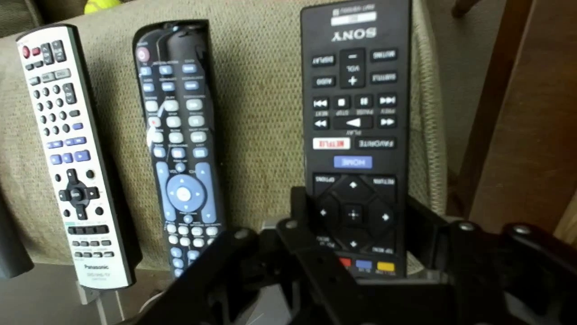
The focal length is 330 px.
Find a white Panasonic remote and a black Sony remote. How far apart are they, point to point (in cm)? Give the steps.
White Panasonic remote: pixel (74, 167), depth ≈ 24.2 cm
Black Sony remote: pixel (354, 149), depth ≈ 13.7 cm
Difference in the image plane ≈ 18.4 cm
Depth difference = 24.2 − 13.7 = 10.5 cm
Total distance = √(difference in the image plane² + depth difference²) = √(18.4² + 10.5²) = 21.2 cm
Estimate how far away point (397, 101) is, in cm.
12.9
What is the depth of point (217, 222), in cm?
20.4
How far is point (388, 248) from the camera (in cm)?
14.0
